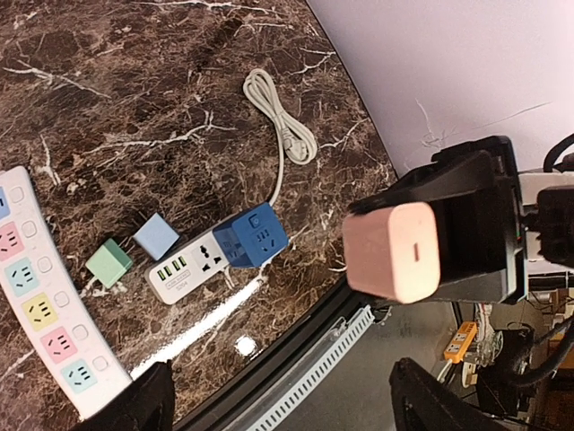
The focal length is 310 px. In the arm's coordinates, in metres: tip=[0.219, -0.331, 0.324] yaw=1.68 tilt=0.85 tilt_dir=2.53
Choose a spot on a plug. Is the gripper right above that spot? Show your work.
Plug: pixel (393, 251)
Going straight down, the gripper lands at: (132, 300)
Offset right in the image ~ 0.049 m
Offset up in the image ~ 0.043 m
Image right, in the arm's axes = (cos(yaw), sin(yaw)) = (cos(1.68), sin(1.68)) = (-0.109, 0.994)
Image up, in the arm's axes = (-sin(yaw), cos(yaw)) = (-0.994, -0.109)
Move = offset right * image right + offset up * image up = 0.049 * (-0.109, 0.994) + 0.043 * (-0.994, -0.109) = (-0.048, 0.044) m
Target = tip + move = (0.219, -0.331) + (-0.048, 0.044) = (0.171, -0.287) m
Length of the move = sqrt((-0.048)**2 + 0.044**2) = 0.065 m
Lined up (within 0.02 m)? 0.065 >= 0.02, so no
